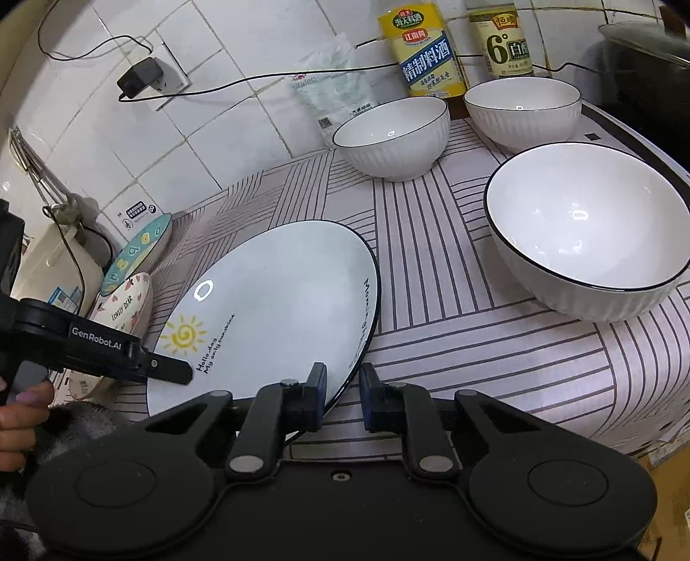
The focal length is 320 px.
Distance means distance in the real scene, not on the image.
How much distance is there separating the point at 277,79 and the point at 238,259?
312mm

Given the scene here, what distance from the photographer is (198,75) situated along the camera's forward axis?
14.74 inches

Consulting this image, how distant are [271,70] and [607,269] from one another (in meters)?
0.477

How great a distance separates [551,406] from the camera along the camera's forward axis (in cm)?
12.6

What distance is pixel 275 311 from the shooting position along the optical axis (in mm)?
242

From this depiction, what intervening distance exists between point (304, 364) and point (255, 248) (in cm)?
12.9

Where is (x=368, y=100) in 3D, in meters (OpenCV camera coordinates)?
(0.039, -0.264, 0.375)

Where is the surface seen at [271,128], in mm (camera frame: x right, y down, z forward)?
(-110, -267, 454)

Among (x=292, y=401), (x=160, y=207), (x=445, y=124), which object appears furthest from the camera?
(x=160, y=207)

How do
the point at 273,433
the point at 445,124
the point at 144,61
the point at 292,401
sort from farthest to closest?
the point at 144,61
the point at 445,124
the point at 292,401
the point at 273,433

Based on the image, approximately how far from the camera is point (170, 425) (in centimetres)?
7.1

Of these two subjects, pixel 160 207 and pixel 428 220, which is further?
pixel 160 207

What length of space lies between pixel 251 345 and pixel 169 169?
45.8 cm

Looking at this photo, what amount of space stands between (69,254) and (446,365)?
728 mm

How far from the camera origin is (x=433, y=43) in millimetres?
281

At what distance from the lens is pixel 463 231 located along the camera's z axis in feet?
0.733

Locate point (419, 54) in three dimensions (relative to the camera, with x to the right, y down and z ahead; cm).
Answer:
(9.7, -29.4, 29.9)

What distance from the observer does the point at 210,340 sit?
0.247 m

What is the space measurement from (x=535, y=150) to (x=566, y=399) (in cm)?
14.4

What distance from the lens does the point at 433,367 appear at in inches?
6.68

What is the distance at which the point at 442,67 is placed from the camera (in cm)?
30.4

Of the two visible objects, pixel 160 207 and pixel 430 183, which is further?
pixel 160 207

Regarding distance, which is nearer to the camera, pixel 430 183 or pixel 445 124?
pixel 445 124
